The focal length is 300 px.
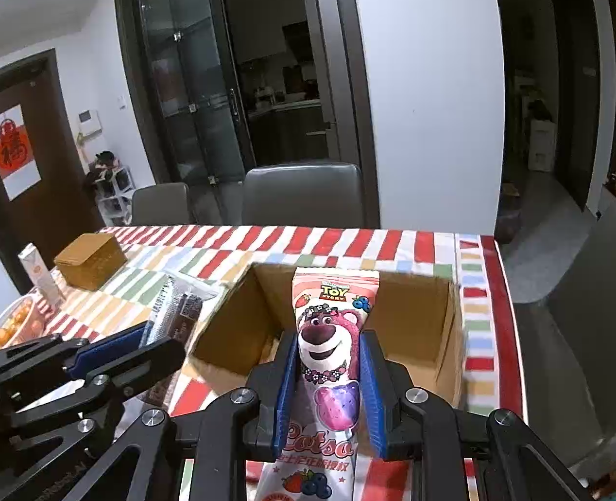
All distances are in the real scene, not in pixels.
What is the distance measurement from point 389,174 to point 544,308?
0.91m

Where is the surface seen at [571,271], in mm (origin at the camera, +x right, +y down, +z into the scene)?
(629, 45, 511)

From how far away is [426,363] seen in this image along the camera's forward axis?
1.116 ft

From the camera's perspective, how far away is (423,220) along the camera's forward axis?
1389 mm

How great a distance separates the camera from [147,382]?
0.356 ft

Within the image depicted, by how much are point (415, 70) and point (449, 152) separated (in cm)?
38.4

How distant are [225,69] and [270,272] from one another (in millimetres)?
1509

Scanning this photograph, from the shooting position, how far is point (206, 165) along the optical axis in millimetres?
1845

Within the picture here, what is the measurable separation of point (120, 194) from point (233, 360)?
7.048 ft

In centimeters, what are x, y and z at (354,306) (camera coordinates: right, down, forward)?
(1.9, 2.3, 12.2)

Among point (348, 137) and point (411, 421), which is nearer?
point (411, 421)

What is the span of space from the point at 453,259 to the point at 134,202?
110.5 cm

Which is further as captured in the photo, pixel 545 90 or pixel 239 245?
pixel 545 90

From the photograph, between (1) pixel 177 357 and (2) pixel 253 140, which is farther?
(2) pixel 253 140

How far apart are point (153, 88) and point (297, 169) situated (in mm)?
1565

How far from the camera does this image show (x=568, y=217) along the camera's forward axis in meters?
1.74

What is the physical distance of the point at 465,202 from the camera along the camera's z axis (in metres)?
1.25

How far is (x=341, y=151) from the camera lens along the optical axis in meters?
1.58

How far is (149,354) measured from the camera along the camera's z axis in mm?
116

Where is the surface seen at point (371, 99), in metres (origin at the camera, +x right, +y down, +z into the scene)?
(0.265, -0.651, 1.152)

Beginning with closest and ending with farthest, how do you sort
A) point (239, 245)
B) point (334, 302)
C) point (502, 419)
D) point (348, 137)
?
point (502, 419)
point (334, 302)
point (239, 245)
point (348, 137)

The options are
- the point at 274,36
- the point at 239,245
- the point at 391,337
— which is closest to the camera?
the point at 391,337

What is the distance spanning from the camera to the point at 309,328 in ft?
0.37
